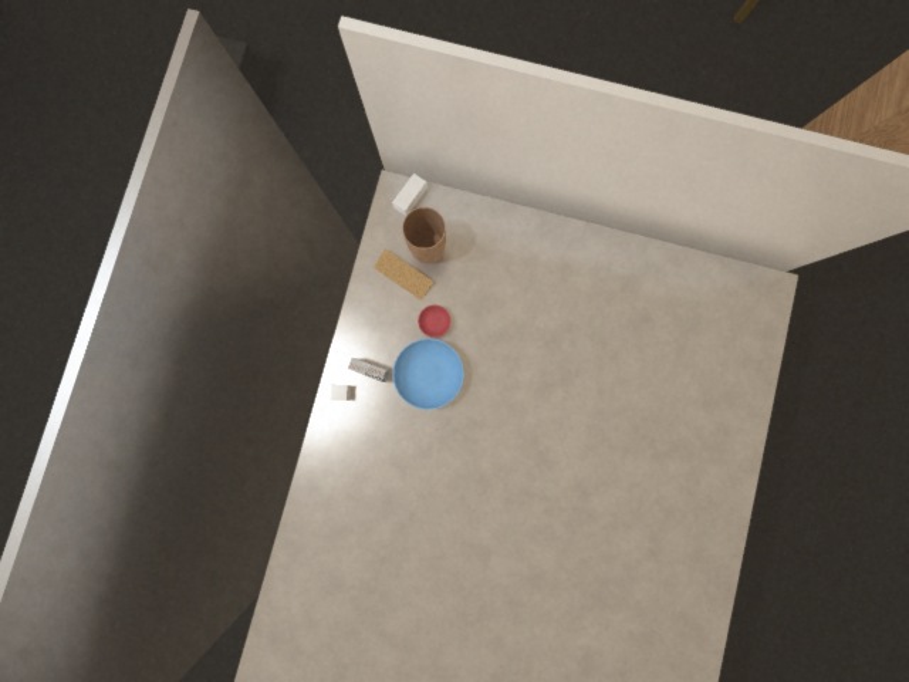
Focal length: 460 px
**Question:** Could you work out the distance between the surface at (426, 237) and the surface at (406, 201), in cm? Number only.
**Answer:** 10

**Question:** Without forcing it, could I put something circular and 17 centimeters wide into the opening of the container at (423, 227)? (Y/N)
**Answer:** N.

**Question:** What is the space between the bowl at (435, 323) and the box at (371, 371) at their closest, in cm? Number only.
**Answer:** 12

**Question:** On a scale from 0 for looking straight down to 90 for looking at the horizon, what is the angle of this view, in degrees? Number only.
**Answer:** 5

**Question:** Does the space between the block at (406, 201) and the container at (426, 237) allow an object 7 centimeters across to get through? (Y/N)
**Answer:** N.

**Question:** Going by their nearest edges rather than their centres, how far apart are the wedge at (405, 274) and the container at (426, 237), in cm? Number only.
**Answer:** 2

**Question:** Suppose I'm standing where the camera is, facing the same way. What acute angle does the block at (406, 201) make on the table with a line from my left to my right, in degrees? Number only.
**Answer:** 55

